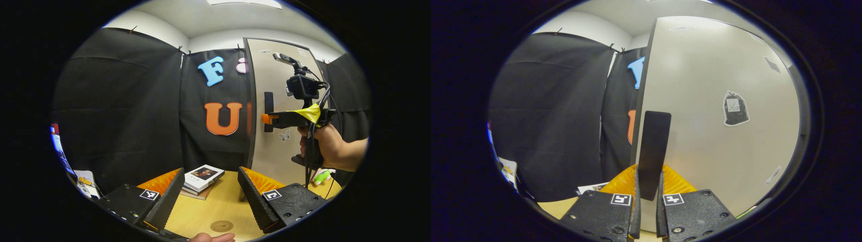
> What is the true 3D distance from the door at (279, 83) to the handle at (268, 100)? Give it in centimeters. Don't use digits.
ten centimetres
> What is the true 3D distance from the spot at pixel (205, 102) to the spot at pixel (262, 132)? Give it in centimeters. Don't use digits.
sixty-five centimetres
> What is the true 3D distance from the spot at pixel (237, 59) to the spot at pixel (254, 107)? Give it in centimeters. Don't use digits.
eighty-two centimetres
> What is the true 3D distance from the spot at pixel (179, 143) to the spot at pixel (232, 152)? Give it in centimeters. Don't use digits.
forty-eight centimetres
> Is the separation between the handle at (268, 100) and the camera under 60 centimetres? Yes or no?
yes
